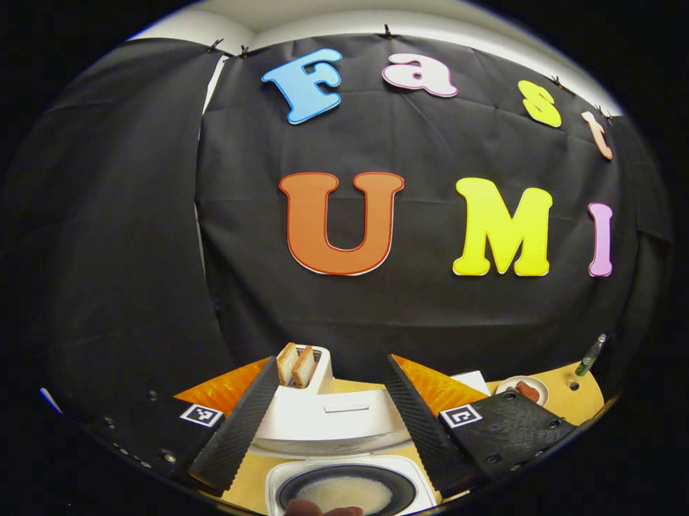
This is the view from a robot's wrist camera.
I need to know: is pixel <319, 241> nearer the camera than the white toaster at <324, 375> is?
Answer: No
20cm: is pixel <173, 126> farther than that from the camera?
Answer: Yes
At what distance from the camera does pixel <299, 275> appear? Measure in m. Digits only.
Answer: 0.622
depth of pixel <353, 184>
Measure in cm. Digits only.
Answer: 56.4
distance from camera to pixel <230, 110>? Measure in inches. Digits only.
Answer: 20.5
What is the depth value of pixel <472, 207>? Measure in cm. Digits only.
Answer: 52.6
